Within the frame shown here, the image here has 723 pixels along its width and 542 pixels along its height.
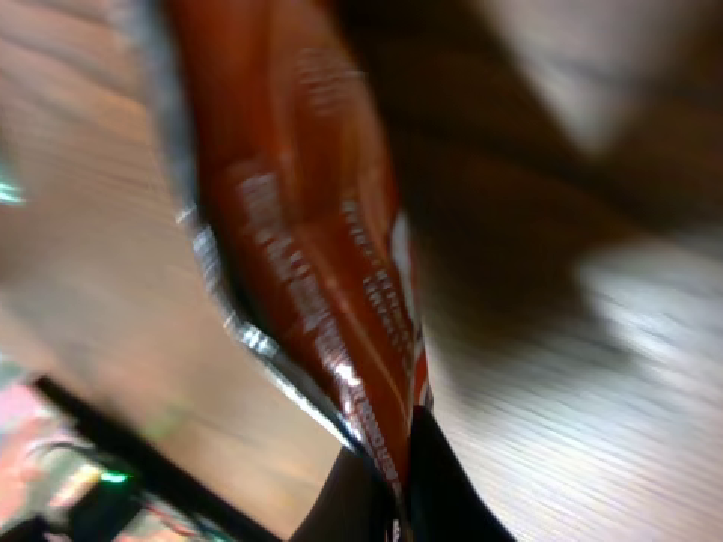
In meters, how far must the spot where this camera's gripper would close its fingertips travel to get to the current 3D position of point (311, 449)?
0.14

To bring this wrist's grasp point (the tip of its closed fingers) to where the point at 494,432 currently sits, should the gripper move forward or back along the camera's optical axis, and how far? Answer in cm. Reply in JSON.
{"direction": "forward", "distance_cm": 3.4}

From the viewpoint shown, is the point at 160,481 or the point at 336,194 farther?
the point at 160,481

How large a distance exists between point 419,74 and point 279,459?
0.24m

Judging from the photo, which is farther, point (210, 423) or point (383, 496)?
point (210, 423)

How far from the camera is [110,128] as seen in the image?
14.7 centimetres

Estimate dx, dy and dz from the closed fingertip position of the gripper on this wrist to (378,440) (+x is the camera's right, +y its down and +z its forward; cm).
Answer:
(-0.1, -0.9, -2.2)

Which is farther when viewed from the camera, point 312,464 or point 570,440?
point 312,464

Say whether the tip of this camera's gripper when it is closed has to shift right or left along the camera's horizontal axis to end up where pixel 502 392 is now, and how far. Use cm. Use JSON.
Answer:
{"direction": "right", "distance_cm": 3.0}

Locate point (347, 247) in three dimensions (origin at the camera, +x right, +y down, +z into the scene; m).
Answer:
(-0.002, -0.003, 0.074)

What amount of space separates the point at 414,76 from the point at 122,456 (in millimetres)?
526

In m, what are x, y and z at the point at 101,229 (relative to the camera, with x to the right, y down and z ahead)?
(-0.106, -0.017, 0.204)

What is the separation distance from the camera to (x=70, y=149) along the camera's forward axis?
6.82 inches

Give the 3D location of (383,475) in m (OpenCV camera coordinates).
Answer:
(0.003, 0.028, 0.066)

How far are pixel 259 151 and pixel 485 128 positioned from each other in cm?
3.5

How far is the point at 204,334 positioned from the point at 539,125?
0.18 metres

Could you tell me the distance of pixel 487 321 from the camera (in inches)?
4.07

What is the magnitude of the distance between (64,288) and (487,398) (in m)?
0.28

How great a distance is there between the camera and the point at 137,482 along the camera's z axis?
1.606 feet

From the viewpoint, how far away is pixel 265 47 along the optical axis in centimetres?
6.6

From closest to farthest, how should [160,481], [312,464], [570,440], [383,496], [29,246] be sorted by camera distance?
[383,496]
[570,440]
[312,464]
[29,246]
[160,481]

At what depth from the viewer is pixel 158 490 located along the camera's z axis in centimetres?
48.0

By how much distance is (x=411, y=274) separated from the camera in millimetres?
89

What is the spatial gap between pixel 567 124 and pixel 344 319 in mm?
43

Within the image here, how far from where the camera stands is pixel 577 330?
0.298 feet

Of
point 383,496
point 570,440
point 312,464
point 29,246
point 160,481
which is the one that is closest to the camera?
point 383,496

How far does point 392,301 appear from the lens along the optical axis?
0.257ft
